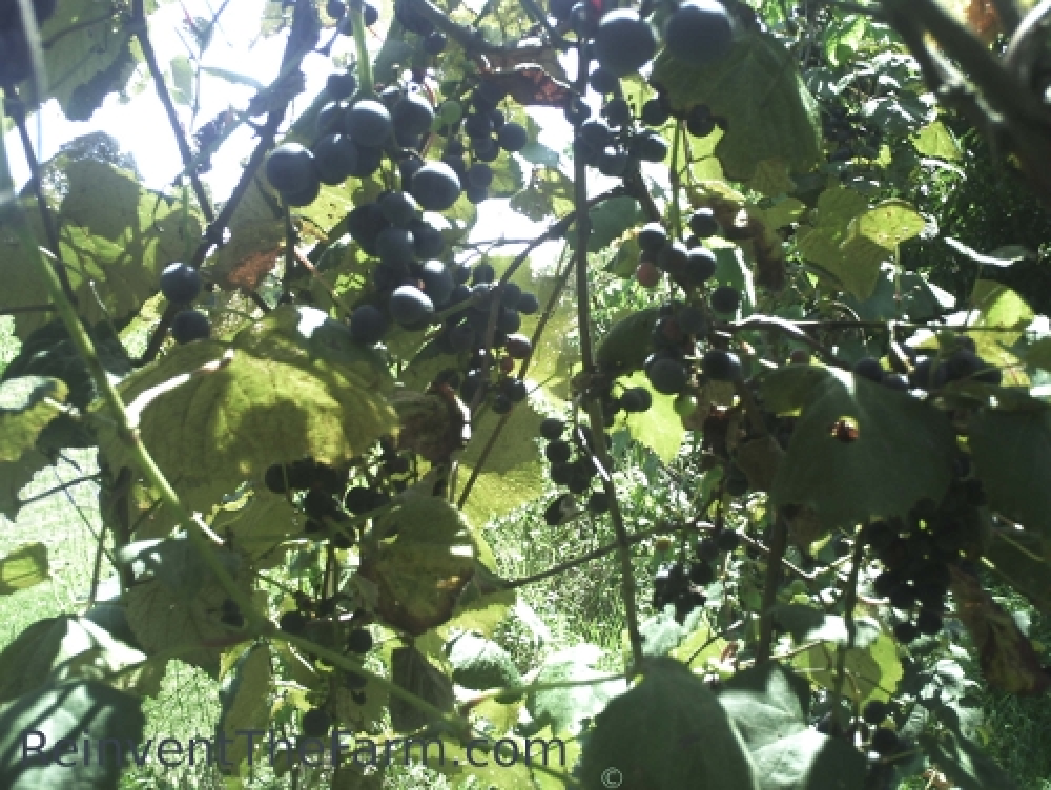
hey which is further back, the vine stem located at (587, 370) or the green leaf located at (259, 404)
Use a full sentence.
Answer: For the vine stem located at (587, 370) versus the green leaf located at (259, 404), the deeper object is the vine stem.
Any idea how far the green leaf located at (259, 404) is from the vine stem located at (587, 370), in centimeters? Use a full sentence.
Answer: Measured point to point, the green leaf located at (259, 404) and the vine stem located at (587, 370) are 14.5 cm apart.
